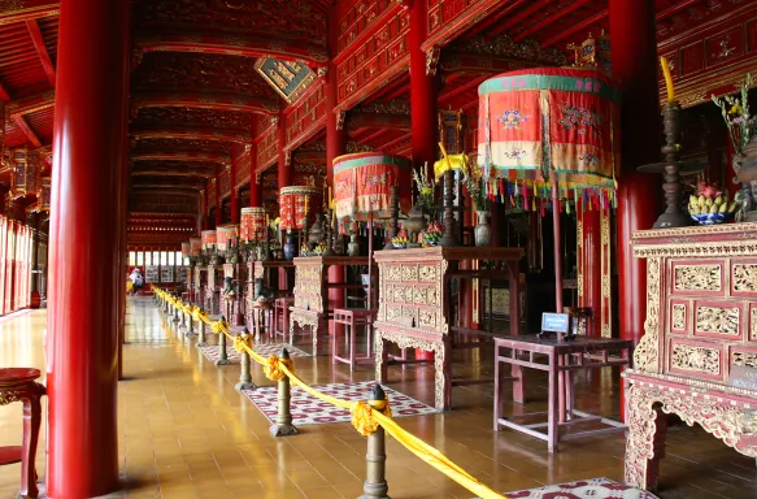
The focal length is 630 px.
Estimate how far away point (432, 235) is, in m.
5.188
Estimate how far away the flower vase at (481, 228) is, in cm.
525.0
